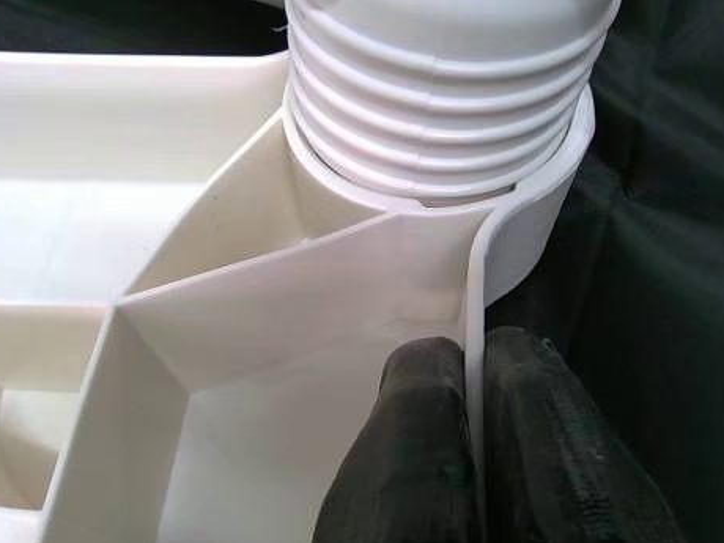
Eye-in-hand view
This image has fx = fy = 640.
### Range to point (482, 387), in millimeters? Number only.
80

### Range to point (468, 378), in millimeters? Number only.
82

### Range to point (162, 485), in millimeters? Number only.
130

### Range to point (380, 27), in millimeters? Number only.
85

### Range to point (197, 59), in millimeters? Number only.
134

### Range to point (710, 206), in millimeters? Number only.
152

